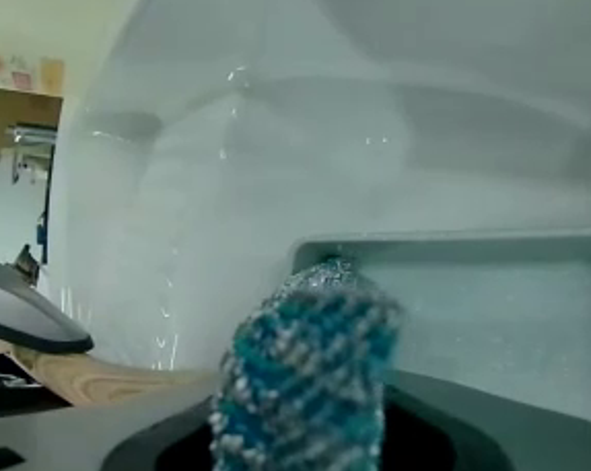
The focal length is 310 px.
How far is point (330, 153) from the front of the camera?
0.145m

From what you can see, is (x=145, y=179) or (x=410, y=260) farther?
(x=145, y=179)

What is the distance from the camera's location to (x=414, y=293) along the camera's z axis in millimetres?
126

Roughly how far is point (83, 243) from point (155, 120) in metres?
0.140

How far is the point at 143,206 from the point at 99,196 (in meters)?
0.073

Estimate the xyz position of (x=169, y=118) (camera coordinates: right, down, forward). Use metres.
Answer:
(-0.092, -0.084, 0.208)

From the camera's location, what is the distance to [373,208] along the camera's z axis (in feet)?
0.455

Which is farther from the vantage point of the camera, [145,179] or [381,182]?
[145,179]

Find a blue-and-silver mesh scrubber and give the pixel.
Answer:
(299, 414)

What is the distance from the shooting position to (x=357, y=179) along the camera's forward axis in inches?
5.60

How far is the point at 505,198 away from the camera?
0.113 metres

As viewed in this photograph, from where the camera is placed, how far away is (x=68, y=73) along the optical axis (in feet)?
0.580

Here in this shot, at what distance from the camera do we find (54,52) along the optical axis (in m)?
0.160

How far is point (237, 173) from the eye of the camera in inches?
6.07

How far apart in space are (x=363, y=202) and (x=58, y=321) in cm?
16.2

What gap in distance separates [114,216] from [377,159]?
0.233 metres

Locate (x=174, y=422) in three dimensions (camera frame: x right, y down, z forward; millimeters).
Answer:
(-32, 48, 72)

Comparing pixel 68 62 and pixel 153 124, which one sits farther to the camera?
pixel 153 124
